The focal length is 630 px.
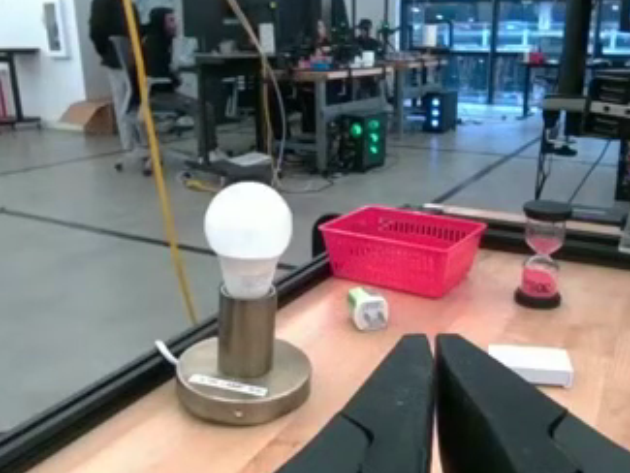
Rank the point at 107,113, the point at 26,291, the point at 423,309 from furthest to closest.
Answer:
the point at 107,113
the point at 26,291
the point at 423,309

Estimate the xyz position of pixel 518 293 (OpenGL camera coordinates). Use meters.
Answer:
(0.204, -0.057, -0.612)

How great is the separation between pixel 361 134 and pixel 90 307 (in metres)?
2.45

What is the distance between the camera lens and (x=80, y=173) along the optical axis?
497.4 cm

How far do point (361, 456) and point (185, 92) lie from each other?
4544 mm

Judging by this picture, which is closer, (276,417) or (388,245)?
(276,417)

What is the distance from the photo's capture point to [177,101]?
171.88 inches

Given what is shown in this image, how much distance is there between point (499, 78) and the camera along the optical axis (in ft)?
16.43

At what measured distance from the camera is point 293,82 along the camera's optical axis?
4.37 metres

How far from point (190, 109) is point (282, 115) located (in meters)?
0.62

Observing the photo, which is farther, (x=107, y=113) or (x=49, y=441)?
(x=107, y=113)

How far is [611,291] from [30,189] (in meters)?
4.61

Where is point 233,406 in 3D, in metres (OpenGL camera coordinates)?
(-0.053, -0.113, -0.423)

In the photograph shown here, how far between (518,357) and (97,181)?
4.65 metres

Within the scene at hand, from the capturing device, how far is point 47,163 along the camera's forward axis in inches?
208.86

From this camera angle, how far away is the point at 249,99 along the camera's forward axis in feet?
14.97

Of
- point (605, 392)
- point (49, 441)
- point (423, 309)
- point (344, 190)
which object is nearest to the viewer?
point (49, 441)

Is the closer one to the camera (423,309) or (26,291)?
(423,309)

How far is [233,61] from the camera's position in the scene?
429.5cm

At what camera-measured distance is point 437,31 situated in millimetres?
5081

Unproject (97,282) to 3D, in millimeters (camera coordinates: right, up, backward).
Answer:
(-970, -206, -2920)

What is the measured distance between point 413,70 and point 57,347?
3.84 metres

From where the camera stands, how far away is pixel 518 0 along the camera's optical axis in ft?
15.88
